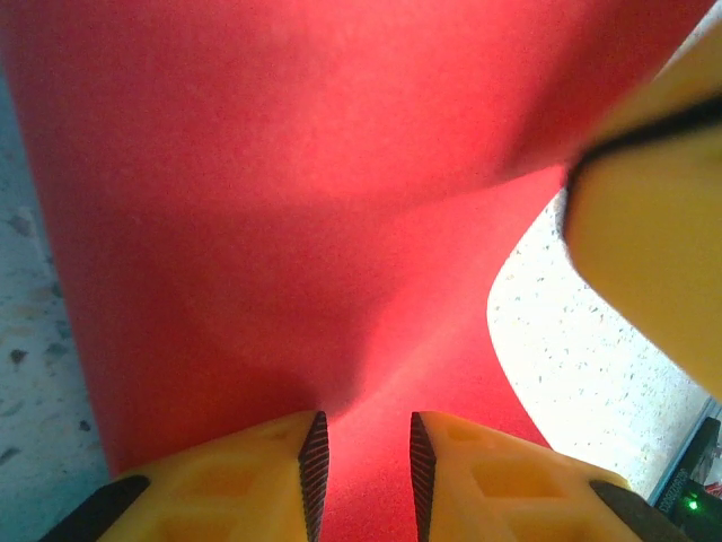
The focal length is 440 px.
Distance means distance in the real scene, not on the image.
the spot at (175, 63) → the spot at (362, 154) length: 3.6 cm
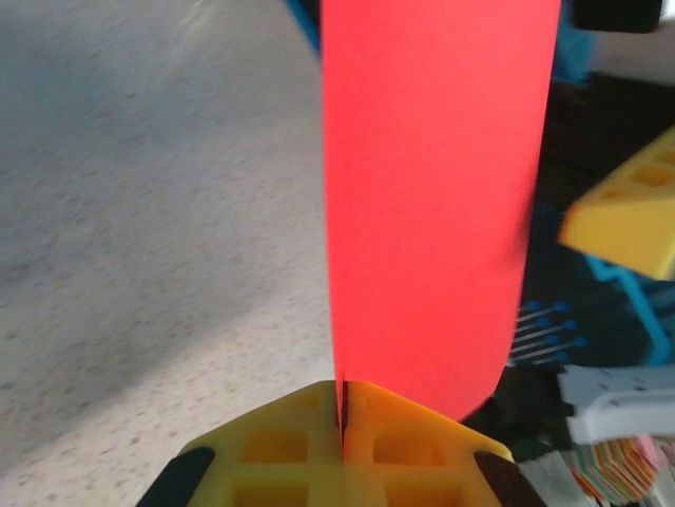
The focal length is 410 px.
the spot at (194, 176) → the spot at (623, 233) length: 32.7 cm
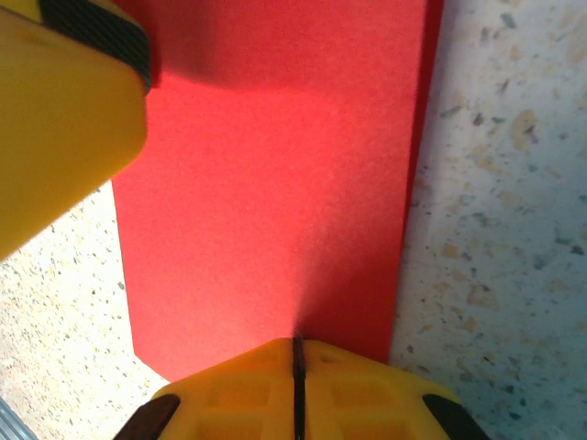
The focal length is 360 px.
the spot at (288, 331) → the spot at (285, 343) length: 0.6 cm
